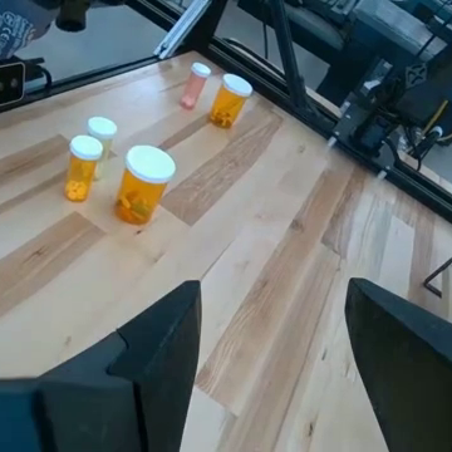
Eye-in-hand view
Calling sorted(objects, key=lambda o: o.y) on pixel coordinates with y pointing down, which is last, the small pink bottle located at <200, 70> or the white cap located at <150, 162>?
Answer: the white cap
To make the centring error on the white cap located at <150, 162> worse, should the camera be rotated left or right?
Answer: right
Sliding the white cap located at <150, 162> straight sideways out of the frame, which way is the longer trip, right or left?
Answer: right
